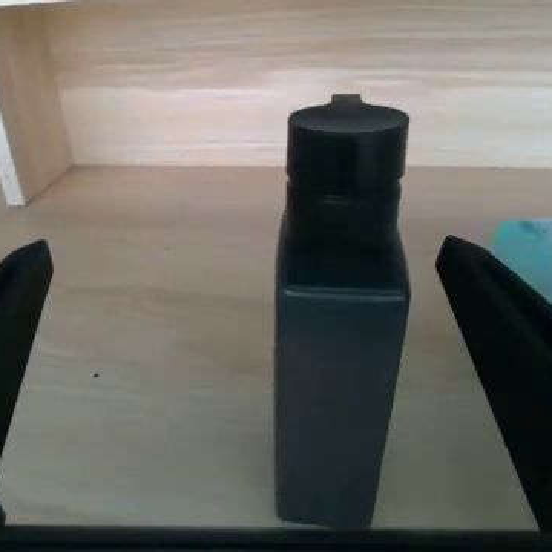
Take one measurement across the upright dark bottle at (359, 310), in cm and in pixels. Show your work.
Actual size ≈ 3.2 cm
Opposite edges: (275, 310), (408, 310)
Size in the image = 408 - 275 = 133 px
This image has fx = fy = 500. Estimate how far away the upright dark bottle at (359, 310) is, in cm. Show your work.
Depth = focal length × actual size / size in the image = 500 × 3.2 / 133 = 12.0 cm
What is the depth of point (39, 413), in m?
0.258
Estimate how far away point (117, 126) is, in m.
0.496
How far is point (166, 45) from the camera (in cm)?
44.9
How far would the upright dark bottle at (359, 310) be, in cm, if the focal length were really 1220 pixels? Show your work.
Depth = focal length × actual size / size in the image = 1220 × 3.2 / 133 = 29.4 cm
